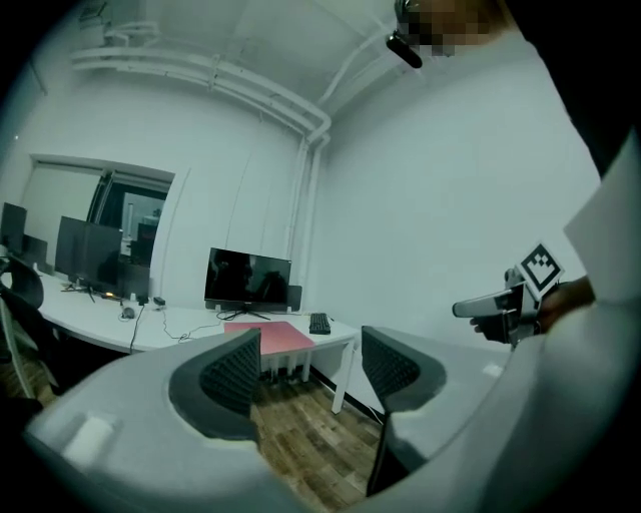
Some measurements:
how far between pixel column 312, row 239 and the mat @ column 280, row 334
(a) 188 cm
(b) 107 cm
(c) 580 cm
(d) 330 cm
(b) 107 cm
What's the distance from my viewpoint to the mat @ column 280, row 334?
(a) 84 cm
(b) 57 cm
(a) 84 cm
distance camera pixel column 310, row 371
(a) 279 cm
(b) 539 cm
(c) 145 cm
(c) 145 cm
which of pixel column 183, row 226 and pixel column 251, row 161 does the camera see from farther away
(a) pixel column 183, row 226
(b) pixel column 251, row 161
(b) pixel column 251, row 161
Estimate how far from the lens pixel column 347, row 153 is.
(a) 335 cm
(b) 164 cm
(b) 164 cm
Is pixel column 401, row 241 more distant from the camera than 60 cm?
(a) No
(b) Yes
(b) Yes
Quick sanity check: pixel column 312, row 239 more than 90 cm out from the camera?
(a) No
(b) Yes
(b) Yes
